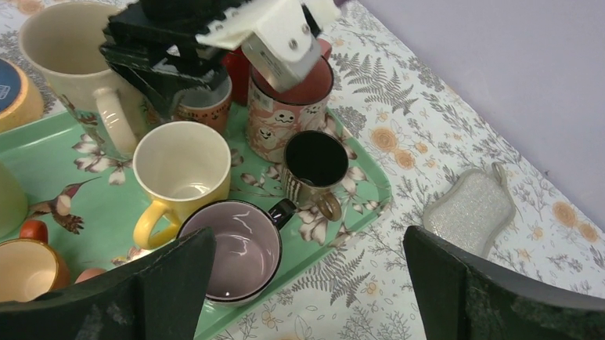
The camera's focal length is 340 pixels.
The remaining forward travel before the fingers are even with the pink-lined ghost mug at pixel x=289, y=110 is 0.193 metres.
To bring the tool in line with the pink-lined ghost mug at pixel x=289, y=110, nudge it left.
